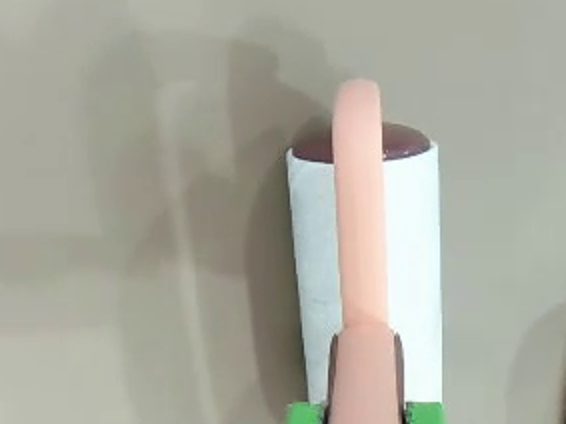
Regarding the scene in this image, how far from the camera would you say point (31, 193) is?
178 millimetres

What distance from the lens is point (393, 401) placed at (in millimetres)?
136

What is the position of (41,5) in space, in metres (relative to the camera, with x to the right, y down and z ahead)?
(-0.061, -0.052, 0.171)

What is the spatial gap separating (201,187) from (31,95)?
0.06m

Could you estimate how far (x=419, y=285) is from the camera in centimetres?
19.1

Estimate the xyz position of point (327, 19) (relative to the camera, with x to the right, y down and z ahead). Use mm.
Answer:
(13, -62, 227)

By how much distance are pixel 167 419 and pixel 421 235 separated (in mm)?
96

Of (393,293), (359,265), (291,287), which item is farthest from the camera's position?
(291,287)

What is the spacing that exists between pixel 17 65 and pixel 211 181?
67 millimetres

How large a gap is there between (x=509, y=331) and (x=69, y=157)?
0.731 feet

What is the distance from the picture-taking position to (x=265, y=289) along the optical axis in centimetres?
23.0

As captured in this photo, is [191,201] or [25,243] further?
[191,201]

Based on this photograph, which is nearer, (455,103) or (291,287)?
(291,287)

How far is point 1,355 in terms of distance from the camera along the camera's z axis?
17.9 cm

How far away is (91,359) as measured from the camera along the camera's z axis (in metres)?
0.20

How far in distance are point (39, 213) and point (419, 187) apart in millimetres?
98

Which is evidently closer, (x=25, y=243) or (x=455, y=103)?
(x=25, y=243)

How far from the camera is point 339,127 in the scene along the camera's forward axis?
0.16 metres

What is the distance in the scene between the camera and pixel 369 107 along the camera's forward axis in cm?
15.7

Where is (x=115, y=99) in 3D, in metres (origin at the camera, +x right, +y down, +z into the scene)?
(-0.045, -0.030, 0.188)

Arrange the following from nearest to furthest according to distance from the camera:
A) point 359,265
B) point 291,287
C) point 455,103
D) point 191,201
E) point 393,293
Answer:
1. point 359,265
2. point 393,293
3. point 191,201
4. point 291,287
5. point 455,103

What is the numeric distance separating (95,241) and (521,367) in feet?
0.75

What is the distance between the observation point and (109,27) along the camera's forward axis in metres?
0.18
